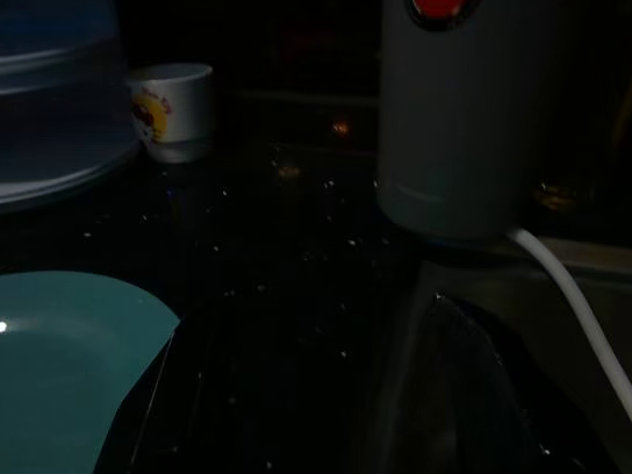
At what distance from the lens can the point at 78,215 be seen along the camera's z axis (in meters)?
0.370

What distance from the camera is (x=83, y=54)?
379 mm

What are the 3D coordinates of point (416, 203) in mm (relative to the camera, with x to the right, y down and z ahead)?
(72, -25, 338)

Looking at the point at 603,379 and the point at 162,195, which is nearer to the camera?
the point at 603,379

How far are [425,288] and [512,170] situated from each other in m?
0.099

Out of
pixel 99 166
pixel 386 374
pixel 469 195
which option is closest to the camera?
pixel 386 374

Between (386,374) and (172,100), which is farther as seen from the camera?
(172,100)

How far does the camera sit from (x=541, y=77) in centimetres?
28.0

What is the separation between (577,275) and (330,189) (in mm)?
200

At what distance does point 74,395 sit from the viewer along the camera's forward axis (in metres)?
0.213

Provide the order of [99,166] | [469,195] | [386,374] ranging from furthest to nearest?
[99,166]
[469,195]
[386,374]

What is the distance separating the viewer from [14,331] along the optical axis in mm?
245

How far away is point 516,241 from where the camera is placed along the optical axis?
337mm

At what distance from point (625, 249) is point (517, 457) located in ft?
1.037

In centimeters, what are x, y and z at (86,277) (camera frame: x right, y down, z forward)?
(-13.2, 2.3, 26.1)

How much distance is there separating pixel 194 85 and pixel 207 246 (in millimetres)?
185

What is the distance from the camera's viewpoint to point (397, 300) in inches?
11.57

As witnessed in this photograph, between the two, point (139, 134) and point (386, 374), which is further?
point (139, 134)

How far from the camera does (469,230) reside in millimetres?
335

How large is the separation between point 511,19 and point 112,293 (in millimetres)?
268

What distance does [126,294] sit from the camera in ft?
0.819

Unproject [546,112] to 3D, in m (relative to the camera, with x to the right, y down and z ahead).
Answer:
(0.147, -0.080, 0.299)

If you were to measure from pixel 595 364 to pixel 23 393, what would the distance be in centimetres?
30.5
